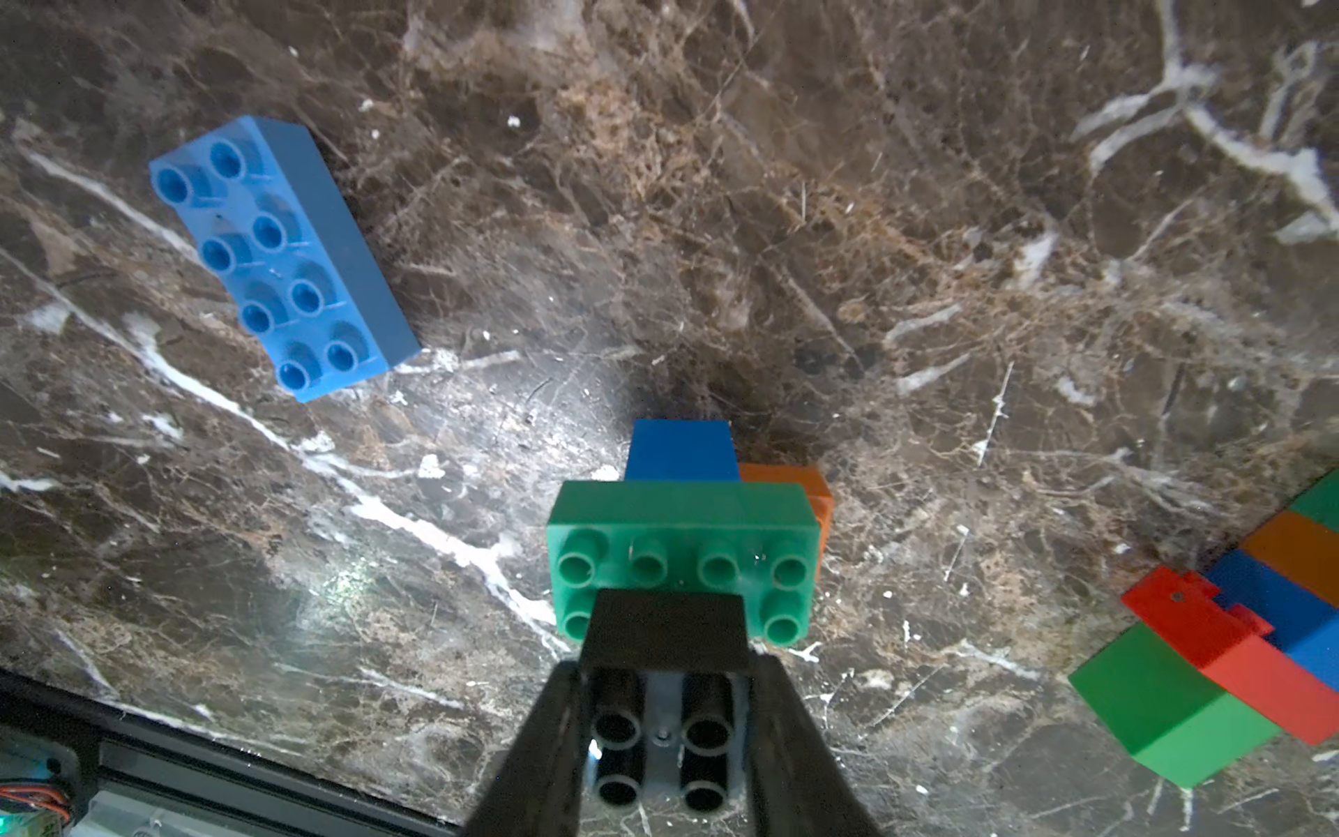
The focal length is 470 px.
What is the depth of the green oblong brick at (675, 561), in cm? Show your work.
Physical span ~ 6.2 cm
Edges: (549, 559), (816, 565)
Span in pixels = sqrt((816 - 549)**2 + (565 - 559)**2) = 267 px
Depth = focal length * physical span / span in pixels = 470 * 6.2 / 267 = 10.9 cm
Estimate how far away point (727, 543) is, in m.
0.107
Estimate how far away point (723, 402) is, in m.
0.158
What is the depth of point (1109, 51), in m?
0.121
